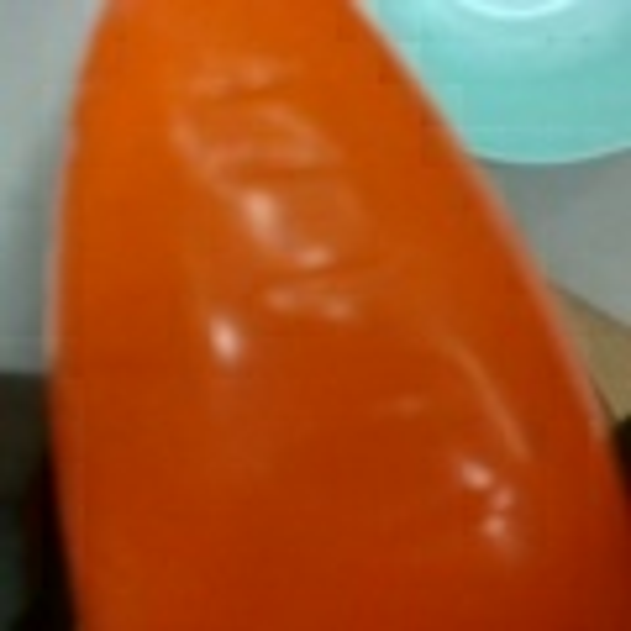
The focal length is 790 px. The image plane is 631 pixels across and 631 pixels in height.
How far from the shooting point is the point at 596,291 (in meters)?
0.305

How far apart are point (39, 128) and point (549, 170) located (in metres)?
0.175

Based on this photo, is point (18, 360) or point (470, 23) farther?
point (18, 360)

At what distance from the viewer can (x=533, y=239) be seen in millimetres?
294

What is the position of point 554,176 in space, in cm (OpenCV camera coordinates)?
(7.7, -5.9, 28.8)

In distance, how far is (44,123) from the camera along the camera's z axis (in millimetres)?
262

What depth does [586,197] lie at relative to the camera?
0.293 m

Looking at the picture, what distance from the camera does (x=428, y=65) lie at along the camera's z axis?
24.8 centimetres

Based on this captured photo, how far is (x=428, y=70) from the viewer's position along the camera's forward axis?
24.7cm

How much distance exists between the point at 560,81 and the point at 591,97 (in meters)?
0.013

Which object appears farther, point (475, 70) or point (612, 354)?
point (612, 354)

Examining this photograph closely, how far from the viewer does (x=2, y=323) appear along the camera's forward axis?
11.90 inches

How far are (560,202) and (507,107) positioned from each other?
2.28 inches

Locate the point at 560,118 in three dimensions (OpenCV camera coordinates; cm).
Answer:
(6.5, -6.6, 24.0)

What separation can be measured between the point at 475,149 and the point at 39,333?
17.9cm

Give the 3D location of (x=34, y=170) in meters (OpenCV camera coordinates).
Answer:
(-0.103, -0.057, 0.270)

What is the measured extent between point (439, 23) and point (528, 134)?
0.046 m

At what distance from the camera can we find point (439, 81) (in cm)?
24.6

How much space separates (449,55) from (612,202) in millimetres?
89

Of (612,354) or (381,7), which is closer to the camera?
(381,7)

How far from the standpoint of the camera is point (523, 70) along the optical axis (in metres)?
0.253
